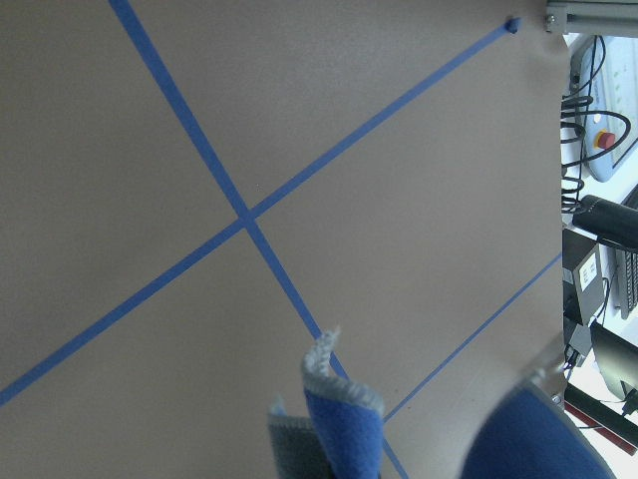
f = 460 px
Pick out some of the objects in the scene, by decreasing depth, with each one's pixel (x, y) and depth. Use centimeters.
- black box: [583, 295], 94.8 cm
- black monitor: [616, 358], 87.9 cm
- red emergency stop button: [604, 140], 76.9 cm

